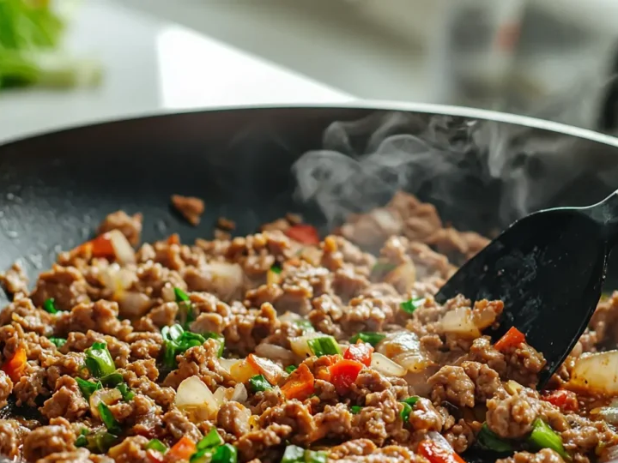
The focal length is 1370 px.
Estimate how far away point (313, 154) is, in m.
0.653
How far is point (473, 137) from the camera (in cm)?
63.2
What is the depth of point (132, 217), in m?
0.641
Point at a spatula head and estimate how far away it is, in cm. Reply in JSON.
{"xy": [540, 279], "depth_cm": 54.8}
